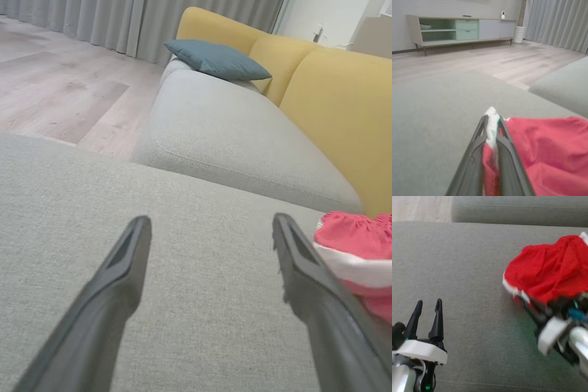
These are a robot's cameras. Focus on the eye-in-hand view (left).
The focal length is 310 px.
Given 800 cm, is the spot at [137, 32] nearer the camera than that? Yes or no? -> Yes
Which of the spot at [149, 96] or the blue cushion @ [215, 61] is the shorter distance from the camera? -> blue cushion @ [215, 61]
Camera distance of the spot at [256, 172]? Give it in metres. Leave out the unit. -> 0.668
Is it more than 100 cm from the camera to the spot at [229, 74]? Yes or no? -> Yes
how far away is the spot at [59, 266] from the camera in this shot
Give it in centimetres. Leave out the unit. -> 25.3
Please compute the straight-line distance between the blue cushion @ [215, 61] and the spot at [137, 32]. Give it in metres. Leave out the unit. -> 2.205
